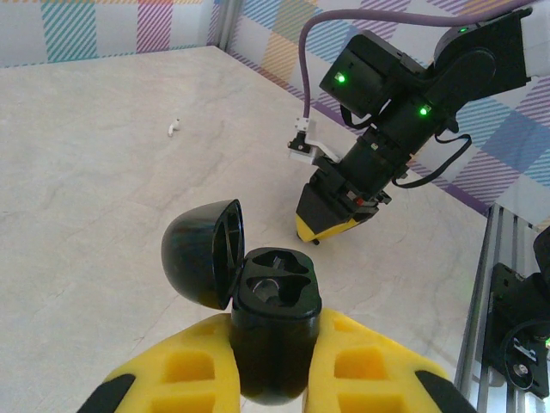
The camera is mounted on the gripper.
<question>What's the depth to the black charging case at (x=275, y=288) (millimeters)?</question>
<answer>85 millimeters</answer>
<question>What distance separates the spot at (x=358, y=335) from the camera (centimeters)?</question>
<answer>7.4 centimeters</answer>
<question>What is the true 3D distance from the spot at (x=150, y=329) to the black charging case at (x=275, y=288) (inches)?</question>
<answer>9.6 inches</answer>
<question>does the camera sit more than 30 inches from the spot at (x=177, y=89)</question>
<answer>no</answer>
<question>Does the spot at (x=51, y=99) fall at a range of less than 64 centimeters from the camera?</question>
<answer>yes</answer>
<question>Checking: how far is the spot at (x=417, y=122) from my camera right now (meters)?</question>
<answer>0.326 meters</answer>
